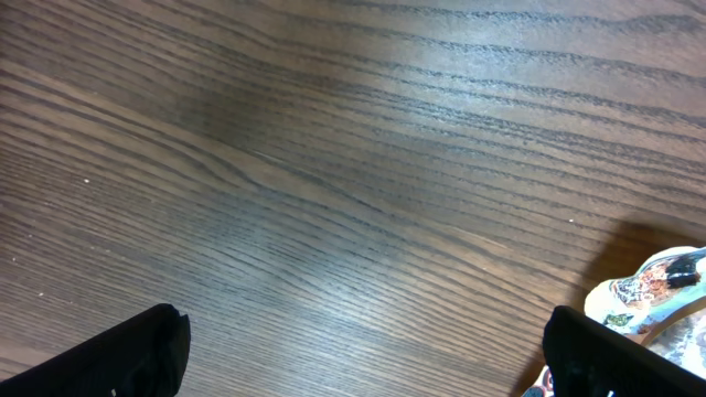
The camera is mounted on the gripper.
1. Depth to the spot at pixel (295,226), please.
About 17.8 cm
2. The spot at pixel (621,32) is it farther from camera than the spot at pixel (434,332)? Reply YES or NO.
NO
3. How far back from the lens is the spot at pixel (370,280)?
About 18.8 cm
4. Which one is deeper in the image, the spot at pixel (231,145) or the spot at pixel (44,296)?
The spot at pixel (44,296)
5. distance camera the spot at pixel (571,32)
About 14.5 cm
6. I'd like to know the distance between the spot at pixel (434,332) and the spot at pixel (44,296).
About 21.7 cm
